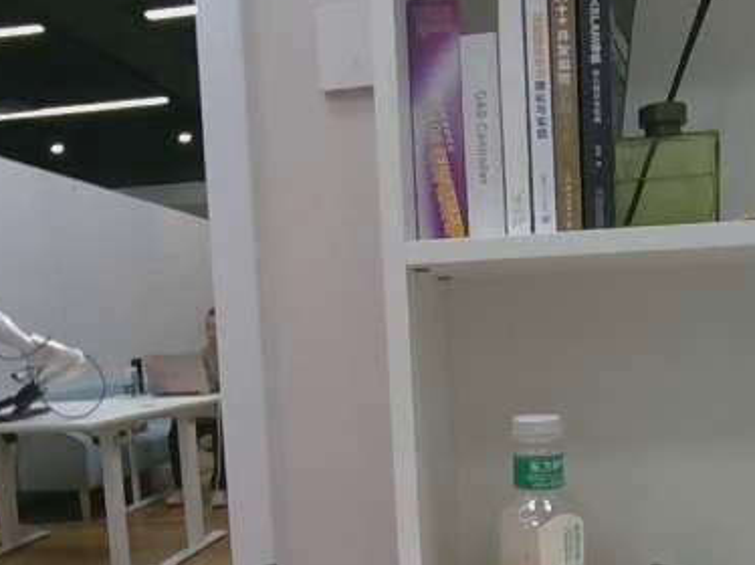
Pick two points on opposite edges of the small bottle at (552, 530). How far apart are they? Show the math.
Real size: about 6.4 cm
Edge pixels: (502, 532), (582, 530)
Apparent size = sqrt((582 - 502)^2 + (532 - 530)^2) = 80 px
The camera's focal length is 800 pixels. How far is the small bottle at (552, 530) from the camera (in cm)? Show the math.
Depth = focal length * real size / apparent size = 800 * 6.4 / 80 = 64.0 cm
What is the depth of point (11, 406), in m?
3.16
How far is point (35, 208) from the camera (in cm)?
482.9
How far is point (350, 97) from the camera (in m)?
0.85
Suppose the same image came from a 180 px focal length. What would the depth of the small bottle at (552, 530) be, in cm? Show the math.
Depth = focal length * real size / apparent size = 180 * 6.4 / 80 = 14.4 cm
